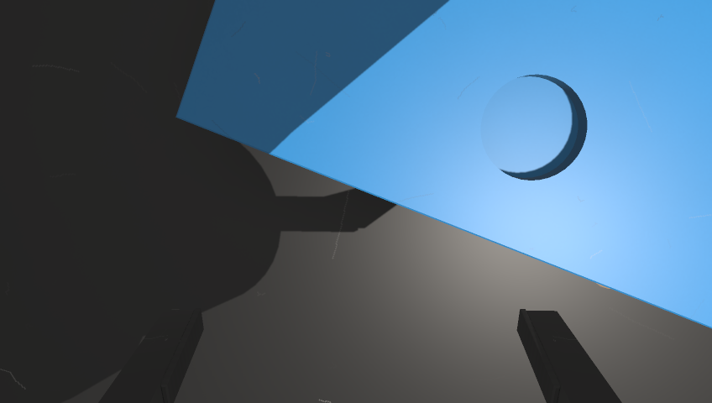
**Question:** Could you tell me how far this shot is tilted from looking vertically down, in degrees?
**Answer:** 9

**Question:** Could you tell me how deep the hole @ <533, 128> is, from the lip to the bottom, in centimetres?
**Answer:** 0.8

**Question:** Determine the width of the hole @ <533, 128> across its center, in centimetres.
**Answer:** 3.1

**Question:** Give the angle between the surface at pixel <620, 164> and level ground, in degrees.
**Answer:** 0

